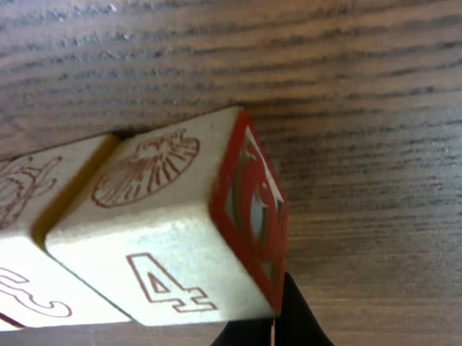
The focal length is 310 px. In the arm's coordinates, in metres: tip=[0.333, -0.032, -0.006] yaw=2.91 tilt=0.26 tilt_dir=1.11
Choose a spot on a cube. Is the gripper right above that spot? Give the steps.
Cube: pixel (167, 235)
Where the gripper would land: (273, 270)
Error right in the picture: about -0.013 m
Error up in the picture: about 0.051 m
Picture right, in the arm's axes = (cos(yaw), sin(yaw)) = (cos(2.91), sin(2.91)) = (-0.973, 0.230)
Picture up, in the arm's axes = (-sin(yaw), cos(yaw)) = (-0.230, -0.973)
Move = error right * picture right + error up * picture up = -0.013 * (-0.973, 0.230) + 0.051 * (-0.230, -0.973) = (0.001, -0.053) m
Target = tip + move = (0.333, -0.032) + (0.001, -0.053) = (0.334, -0.085) m
Distance to move = sqrt(0.001^2 + (-0.053)^2) = 0.053 m
Lined up (within 0.02 m)? 0.053 >= 0.02, so no
